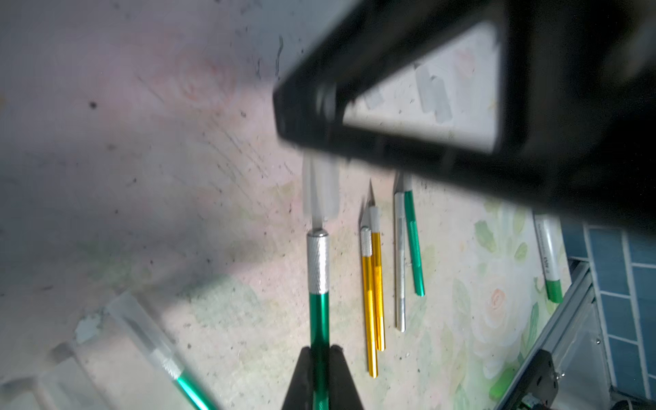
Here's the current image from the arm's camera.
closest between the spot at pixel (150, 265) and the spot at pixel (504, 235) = the spot at pixel (150, 265)
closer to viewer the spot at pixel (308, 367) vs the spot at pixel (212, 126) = the spot at pixel (308, 367)
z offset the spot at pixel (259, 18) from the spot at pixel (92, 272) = 3.8 centimeters
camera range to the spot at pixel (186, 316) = 13.0 centimeters
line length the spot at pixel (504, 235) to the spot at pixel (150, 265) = 36.3 centimeters
